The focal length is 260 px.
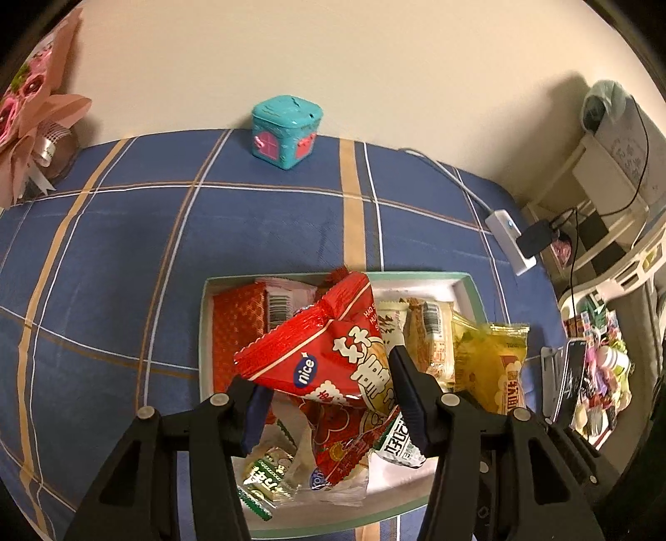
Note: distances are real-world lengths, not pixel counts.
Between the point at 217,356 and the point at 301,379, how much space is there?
0.469ft

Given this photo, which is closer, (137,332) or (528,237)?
(137,332)

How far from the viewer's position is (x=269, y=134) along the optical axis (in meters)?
0.280

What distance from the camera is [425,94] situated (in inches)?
12.33

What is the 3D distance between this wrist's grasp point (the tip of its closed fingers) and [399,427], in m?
0.115

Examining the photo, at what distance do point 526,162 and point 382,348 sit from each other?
0.598m

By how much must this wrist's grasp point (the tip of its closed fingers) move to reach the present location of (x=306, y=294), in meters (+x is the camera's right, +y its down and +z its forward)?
(-0.020, -0.028, 0.085)

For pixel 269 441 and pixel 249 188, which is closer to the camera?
pixel 269 441

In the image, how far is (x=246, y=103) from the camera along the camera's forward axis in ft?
1.047

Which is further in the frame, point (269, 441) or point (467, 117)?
point (467, 117)

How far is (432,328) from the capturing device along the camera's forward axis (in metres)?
0.218

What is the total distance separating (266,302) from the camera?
206 millimetres

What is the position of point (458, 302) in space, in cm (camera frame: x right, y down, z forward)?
(15.6, 2.0, 28.7)

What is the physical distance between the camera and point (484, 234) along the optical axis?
36.5 centimetres

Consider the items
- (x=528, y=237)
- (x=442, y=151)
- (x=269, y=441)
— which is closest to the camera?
(x=269, y=441)

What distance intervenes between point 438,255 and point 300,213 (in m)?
0.183

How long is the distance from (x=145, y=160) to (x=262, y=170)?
204mm

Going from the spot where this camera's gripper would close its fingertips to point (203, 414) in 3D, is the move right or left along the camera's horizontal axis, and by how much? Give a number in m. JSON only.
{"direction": "left", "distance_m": 0.040}

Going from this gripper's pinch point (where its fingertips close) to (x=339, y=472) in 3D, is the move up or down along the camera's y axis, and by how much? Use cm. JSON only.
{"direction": "down", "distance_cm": 5.1}

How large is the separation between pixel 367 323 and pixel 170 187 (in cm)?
32.0

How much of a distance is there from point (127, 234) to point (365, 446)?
0.323 meters

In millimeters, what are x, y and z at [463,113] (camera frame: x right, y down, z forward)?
(234, -305, 333)

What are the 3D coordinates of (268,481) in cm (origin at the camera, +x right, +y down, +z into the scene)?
(-4.8, 15.0, 15.0)

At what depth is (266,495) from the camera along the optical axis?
145 millimetres

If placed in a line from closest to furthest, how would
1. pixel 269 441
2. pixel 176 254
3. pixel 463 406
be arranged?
pixel 463 406 < pixel 269 441 < pixel 176 254

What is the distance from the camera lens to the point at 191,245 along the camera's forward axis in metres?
0.246

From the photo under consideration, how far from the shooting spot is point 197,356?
203mm
